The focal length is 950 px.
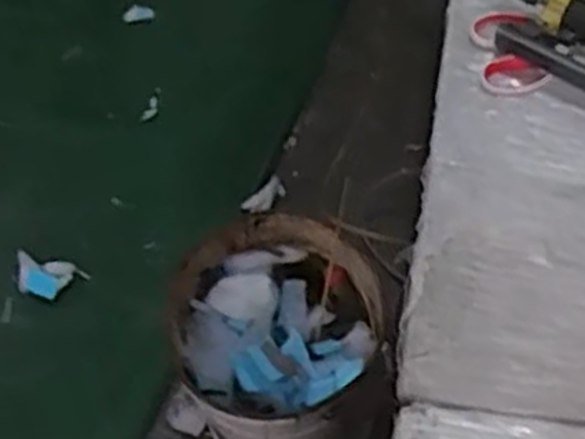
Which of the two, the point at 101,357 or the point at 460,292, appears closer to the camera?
the point at 460,292

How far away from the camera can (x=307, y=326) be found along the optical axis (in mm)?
1324

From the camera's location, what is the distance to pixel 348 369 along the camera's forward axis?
127.2cm

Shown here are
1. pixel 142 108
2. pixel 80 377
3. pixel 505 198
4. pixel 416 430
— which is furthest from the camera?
pixel 142 108

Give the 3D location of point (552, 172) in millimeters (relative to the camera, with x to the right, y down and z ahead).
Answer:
(269, -48, 977)

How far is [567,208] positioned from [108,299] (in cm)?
89.3

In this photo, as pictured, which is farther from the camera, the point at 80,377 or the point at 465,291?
the point at 80,377

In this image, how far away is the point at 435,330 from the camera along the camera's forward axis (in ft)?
2.961

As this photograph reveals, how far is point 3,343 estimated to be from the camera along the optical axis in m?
1.604

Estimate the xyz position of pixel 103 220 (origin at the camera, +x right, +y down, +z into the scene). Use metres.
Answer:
(-0.338, 0.003, 1.724)

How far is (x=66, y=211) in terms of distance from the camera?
1.725m

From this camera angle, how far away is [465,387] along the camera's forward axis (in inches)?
34.44

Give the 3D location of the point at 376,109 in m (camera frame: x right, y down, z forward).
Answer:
(0.146, -0.190, 1.651)

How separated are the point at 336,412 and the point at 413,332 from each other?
33.6 centimetres

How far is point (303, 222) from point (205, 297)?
6.75 inches

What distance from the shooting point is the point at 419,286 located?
929 mm

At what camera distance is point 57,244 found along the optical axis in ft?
5.619

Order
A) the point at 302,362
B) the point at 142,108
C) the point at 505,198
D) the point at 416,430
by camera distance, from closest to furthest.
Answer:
the point at 416,430, the point at 505,198, the point at 302,362, the point at 142,108

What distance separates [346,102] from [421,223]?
0.740m

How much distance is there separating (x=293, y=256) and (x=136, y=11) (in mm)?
816

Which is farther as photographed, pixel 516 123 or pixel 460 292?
pixel 516 123

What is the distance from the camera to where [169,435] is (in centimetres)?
148.6

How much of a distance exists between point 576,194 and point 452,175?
0.417ft
